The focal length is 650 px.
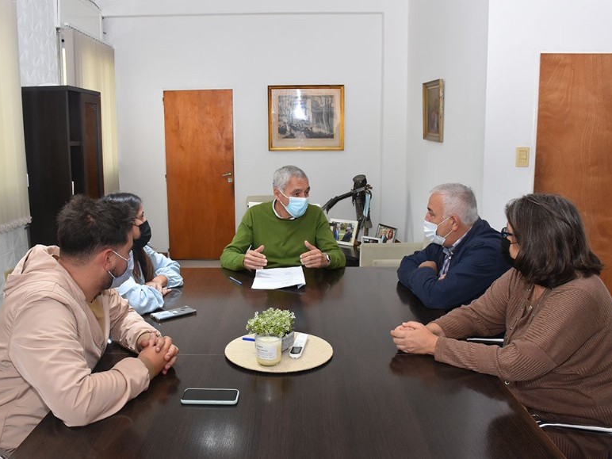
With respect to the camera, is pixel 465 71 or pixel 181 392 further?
pixel 465 71

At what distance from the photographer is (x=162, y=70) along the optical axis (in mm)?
7586

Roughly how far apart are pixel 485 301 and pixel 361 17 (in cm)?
567

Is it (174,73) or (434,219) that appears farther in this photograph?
(174,73)

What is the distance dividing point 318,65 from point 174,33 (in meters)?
1.71

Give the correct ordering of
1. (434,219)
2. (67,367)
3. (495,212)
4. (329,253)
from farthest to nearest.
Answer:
(495,212)
(329,253)
(434,219)
(67,367)

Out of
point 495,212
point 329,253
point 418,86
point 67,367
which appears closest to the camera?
point 67,367

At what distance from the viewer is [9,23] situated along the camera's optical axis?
4.67 meters

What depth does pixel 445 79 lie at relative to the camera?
556 cm

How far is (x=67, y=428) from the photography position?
1713mm

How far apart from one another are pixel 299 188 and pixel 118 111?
4.53 metres

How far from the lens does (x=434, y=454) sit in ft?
5.15

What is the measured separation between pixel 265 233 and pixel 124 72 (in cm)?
453

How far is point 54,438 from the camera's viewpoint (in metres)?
1.66

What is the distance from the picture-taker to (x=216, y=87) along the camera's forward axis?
7609 mm

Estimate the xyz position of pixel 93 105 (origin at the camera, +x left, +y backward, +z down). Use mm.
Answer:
(1722, -5258, -1000)

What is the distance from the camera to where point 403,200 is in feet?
24.9

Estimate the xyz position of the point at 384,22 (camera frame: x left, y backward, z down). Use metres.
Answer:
(-0.90, -7.44, -2.37)

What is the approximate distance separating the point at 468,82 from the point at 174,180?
13.3ft

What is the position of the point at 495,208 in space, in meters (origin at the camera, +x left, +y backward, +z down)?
(-1.31, -4.48, -0.14)

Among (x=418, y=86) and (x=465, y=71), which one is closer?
(x=465, y=71)

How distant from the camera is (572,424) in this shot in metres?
2.10

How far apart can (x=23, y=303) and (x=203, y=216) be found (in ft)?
19.9
